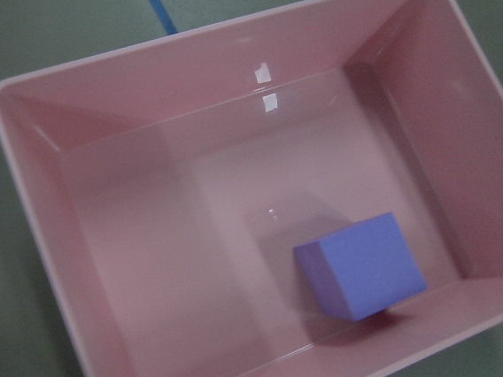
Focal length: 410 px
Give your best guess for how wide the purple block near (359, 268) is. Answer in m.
The purple block near (359, 268): about 0.078 metres.
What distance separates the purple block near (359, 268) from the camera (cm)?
Its depth is about 29.2 centimetres.
